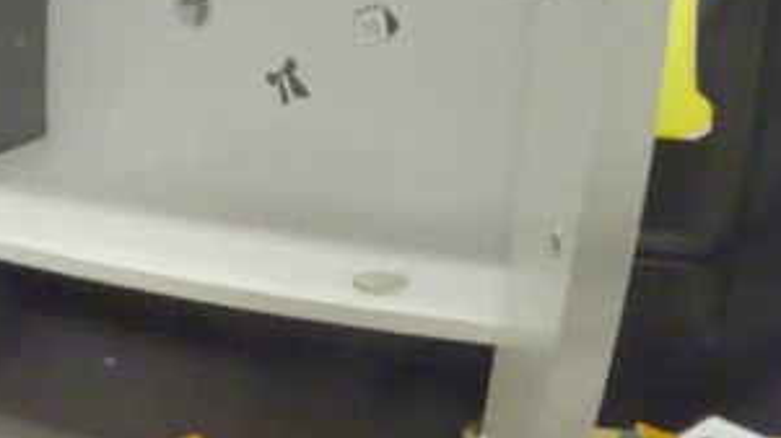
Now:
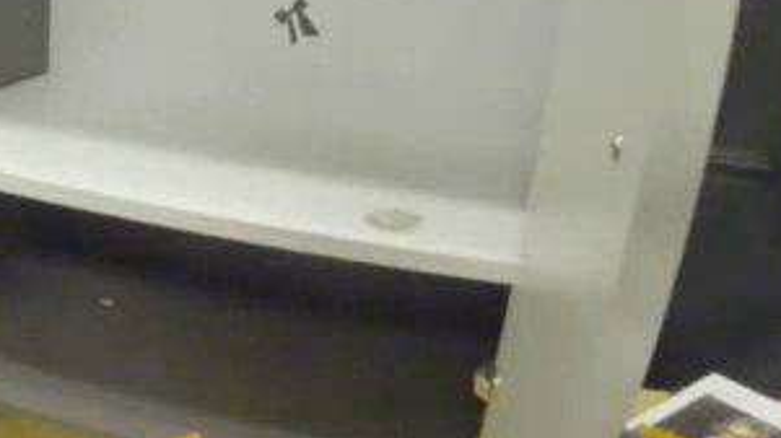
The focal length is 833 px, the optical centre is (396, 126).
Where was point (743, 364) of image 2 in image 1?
[743, 405]
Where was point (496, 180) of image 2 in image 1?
[480, 240]
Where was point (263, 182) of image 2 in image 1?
[253, 243]
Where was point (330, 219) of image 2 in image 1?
[317, 280]
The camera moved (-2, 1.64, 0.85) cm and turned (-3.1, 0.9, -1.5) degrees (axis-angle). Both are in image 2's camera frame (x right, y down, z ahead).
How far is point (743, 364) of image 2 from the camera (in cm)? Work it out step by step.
Match in image 1: (743, 405)
Lens distortion: too large to triangulate
Estimated depth ~ 101.9 cm
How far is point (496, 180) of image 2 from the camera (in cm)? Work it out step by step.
Match in image 1: (480, 240)
Lens distortion: too large to triangulate
Estimated depth ~ 63.6 cm
